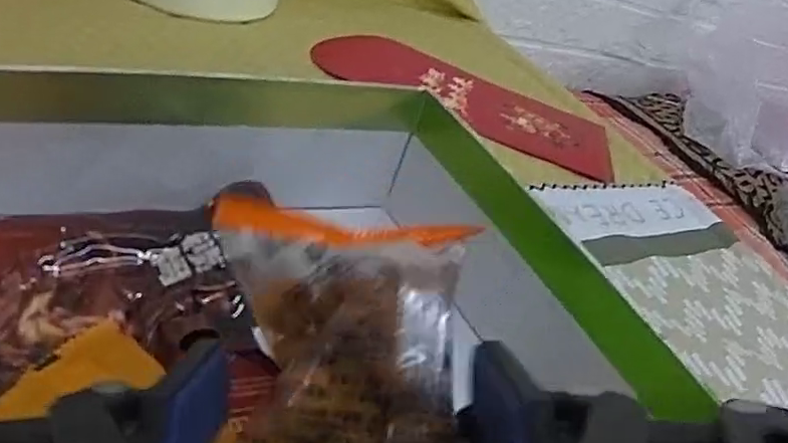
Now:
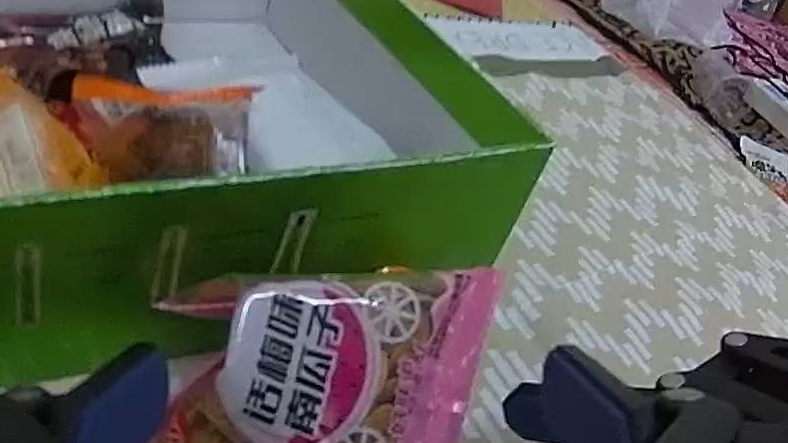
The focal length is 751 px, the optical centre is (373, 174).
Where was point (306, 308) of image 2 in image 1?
out of view
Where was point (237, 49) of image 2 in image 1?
hidden
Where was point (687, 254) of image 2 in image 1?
out of view
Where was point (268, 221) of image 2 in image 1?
out of view
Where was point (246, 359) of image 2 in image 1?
out of view
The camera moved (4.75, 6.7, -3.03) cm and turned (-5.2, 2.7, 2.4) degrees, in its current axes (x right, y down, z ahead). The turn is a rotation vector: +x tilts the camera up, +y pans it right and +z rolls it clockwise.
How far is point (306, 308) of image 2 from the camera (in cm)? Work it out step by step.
In image 1: out of view, so can't triangulate
Depth by eye ≈ 17.7 cm
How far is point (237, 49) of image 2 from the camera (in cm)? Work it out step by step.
In image 1: hidden, so can't triangulate
Depth by eye ≈ 37.3 cm
